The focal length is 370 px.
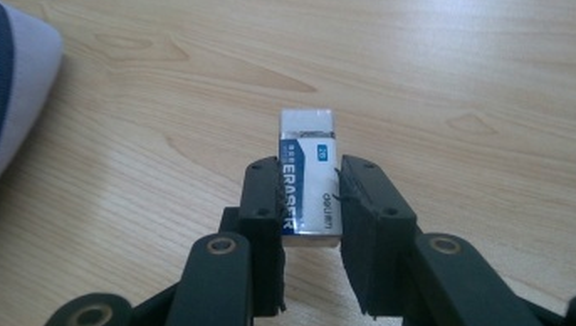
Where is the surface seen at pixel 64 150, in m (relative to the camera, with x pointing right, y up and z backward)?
(-0.105, 0.006, -0.167)

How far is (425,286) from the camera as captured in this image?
0.065 metres

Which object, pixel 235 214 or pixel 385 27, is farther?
pixel 385 27

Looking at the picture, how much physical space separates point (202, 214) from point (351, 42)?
0.121 metres

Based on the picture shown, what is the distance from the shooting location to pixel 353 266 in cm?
8.9

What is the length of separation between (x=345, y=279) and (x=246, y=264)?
0.259ft

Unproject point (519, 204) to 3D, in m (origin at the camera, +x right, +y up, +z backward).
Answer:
(0.093, -0.017, -0.148)

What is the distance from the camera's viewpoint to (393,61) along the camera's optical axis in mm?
190

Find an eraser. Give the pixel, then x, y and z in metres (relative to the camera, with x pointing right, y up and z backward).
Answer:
[308, 173], at (0.006, -0.003, -0.102)

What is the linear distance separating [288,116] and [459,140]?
0.298 feet

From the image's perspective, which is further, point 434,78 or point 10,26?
point 434,78

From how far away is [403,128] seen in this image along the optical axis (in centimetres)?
16.9

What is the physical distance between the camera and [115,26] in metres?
0.212

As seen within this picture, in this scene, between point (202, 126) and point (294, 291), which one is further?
point (202, 126)

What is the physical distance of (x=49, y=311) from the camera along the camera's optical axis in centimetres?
13.1

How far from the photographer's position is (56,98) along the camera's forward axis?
184mm

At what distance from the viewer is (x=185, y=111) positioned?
0.177 m

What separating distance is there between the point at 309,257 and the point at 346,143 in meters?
0.055
